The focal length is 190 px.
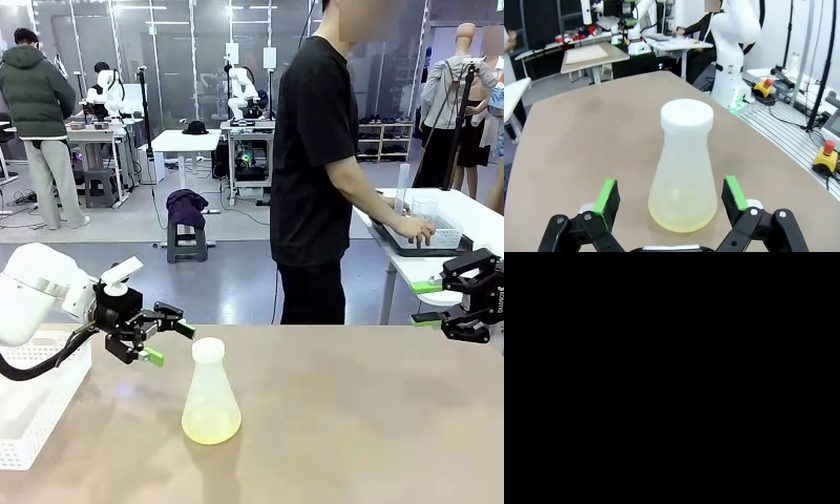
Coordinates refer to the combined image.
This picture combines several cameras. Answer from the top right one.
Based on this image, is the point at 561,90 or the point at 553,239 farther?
the point at 561,90

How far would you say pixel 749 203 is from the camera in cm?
10.7

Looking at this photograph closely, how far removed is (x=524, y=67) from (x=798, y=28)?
4.880m

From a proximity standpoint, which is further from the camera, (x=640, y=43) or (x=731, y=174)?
(x=640, y=43)

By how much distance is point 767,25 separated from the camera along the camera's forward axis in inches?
89.40

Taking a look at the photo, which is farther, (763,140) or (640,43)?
(640,43)

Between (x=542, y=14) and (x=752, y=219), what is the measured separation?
4518 millimetres

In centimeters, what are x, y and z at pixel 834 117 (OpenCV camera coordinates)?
(76.6, -5.7, 65.4)

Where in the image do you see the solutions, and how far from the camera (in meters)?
(682,217), 0.224 meters

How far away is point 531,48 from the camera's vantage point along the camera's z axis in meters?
2.977

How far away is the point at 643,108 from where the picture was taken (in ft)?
1.745

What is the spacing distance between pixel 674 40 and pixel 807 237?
7.136 ft

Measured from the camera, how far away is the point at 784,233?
0.254ft

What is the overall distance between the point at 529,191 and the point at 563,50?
14.065ft

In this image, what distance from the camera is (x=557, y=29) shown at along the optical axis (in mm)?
3166

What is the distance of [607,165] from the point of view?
35.4cm

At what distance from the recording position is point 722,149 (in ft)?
1.277

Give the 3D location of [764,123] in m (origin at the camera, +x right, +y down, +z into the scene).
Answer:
(0.376, -0.024, 0.707)
